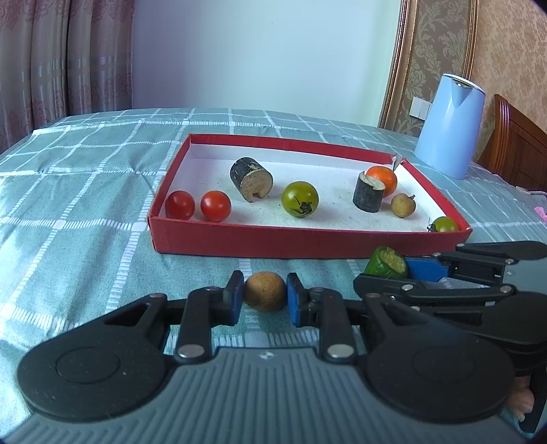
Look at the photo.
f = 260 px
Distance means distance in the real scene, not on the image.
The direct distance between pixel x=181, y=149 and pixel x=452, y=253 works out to 28.0 centimeters.
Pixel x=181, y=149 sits 26.7 centimeters from the camera.
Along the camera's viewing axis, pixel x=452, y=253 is 15.2 centimeters out.
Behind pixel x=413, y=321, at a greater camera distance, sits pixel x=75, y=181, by 17.0 centimeters.
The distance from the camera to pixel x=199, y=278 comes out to 16.9 centimeters.
